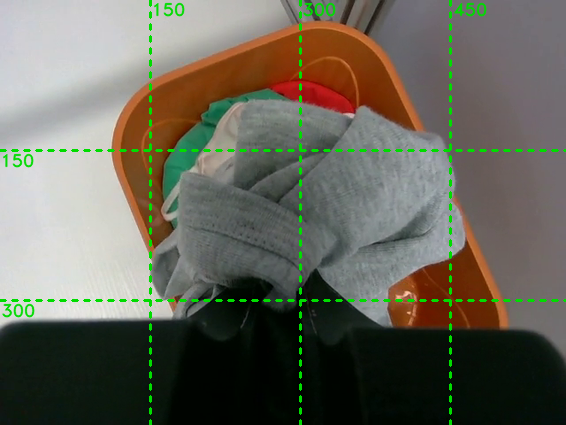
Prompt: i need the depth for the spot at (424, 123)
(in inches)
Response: 18.6 in

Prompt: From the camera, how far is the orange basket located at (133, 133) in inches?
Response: 12.7 in

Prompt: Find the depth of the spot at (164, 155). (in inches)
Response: 15.4 in

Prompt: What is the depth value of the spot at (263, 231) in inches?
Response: 4.3 in

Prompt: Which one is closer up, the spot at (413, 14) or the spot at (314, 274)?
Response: the spot at (314, 274)

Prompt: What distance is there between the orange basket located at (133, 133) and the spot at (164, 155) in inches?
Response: 2.8 in

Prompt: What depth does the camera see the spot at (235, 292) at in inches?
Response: 3.8 in

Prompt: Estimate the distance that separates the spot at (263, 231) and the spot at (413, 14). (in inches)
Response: 17.0 in

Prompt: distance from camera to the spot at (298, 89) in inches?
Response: 15.4 in

